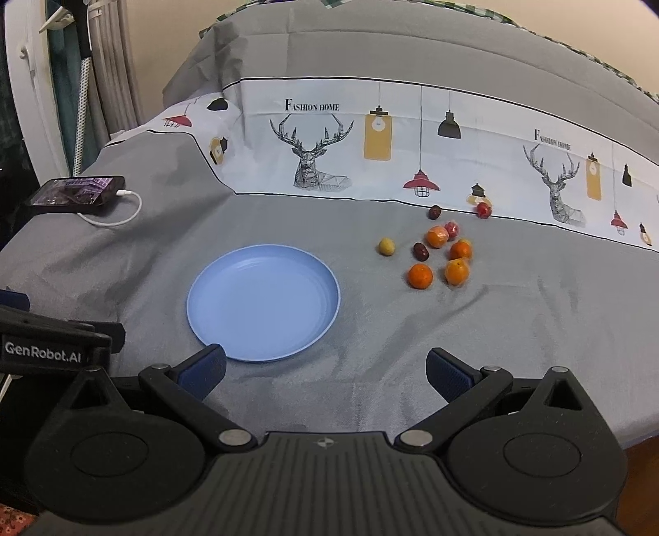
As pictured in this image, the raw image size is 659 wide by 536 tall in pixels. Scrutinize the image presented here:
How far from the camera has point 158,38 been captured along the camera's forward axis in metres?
0.692

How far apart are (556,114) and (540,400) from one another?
0.860 m

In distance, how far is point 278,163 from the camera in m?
0.675

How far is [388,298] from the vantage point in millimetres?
425

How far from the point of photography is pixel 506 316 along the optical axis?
1.298ft

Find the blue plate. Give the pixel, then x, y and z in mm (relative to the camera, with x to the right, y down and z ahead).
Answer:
[206, 326], at (-155, 63, 370)

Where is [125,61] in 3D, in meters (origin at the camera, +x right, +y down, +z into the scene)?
(-0.708, -0.752, 0.696)

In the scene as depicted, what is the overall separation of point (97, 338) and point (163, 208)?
0.356m

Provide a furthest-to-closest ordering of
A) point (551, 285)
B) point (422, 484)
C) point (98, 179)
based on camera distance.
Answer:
point (551, 285), point (98, 179), point (422, 484)

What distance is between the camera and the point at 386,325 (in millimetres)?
388

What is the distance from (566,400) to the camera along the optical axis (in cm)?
6.5

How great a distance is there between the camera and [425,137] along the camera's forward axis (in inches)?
24.95

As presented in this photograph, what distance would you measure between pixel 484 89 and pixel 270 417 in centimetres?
79.0

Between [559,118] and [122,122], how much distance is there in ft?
4.347

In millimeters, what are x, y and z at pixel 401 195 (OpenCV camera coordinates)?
(156, -172, 625)

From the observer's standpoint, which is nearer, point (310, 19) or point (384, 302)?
point (384, 302)

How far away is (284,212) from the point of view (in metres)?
0.581

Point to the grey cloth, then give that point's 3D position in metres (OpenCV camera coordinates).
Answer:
[515, 330], at (0.267, 0.076, 0.376)

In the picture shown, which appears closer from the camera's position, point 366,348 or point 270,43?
point 366,348
